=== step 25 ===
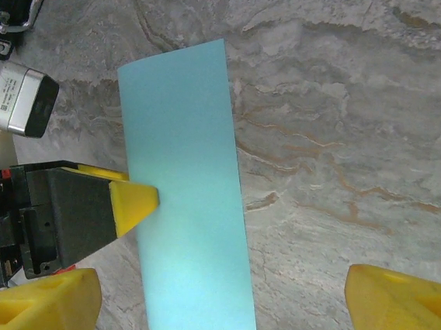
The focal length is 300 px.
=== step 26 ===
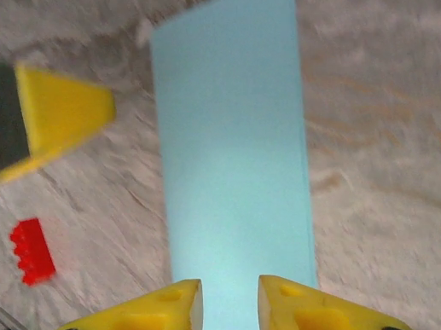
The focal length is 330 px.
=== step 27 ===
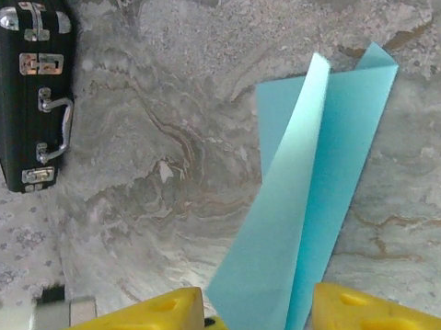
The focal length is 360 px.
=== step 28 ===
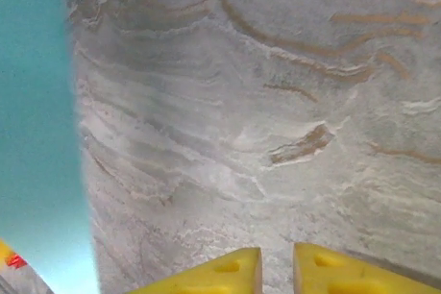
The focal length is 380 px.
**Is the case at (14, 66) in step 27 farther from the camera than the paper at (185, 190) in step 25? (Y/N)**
Y.

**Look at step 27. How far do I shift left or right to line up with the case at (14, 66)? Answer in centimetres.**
Left 24.9cm.

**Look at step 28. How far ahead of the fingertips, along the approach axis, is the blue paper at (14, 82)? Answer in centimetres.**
Approx. 2.0cm.

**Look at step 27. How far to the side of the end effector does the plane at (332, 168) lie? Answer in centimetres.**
Right 3.6cm.

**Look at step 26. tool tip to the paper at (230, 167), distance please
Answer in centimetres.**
Approx. 9.2cm.

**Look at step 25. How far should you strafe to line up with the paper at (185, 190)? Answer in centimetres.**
Left 2.6cm.

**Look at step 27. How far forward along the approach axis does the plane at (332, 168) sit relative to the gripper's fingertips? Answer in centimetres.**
Approx. 8.4cm.

